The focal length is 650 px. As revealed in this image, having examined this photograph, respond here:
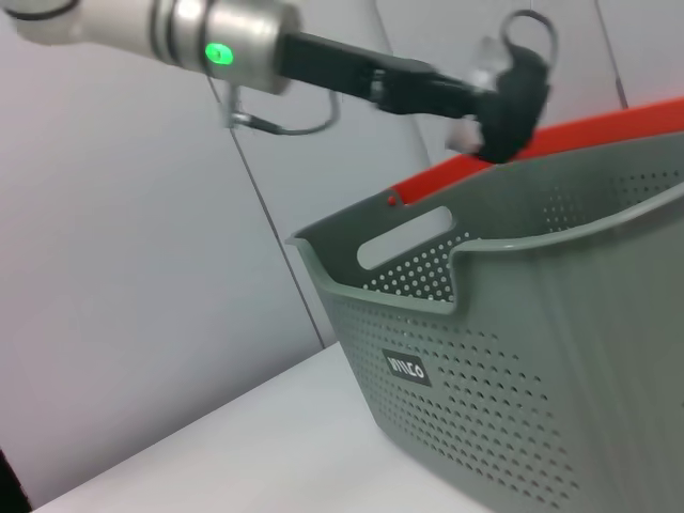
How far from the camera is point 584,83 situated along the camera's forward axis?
0.560 metres

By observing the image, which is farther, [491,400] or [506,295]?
[491,400]

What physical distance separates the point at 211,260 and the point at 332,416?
0.271 m

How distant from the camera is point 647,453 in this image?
0.973 ft

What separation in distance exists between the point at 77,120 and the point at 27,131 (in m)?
0.053

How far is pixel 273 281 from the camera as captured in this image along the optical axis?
0.835 metres

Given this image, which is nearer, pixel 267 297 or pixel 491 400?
pixel 491 400

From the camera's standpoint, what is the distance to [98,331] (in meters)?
0.760

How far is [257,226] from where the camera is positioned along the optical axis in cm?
82.2

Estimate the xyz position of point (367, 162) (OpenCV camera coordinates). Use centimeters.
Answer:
(2.6, -13.2, 87.4)

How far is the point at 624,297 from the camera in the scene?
0.276 metres

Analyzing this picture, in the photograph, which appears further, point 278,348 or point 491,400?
point 278,348

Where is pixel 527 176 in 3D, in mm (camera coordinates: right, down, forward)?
(171, -80, 619)

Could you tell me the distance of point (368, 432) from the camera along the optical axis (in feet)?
1.910

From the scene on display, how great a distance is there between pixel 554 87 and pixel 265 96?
367 mm

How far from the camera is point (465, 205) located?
2.096ft

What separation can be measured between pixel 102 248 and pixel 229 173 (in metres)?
0.174

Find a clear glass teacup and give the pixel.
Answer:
[481, 59]
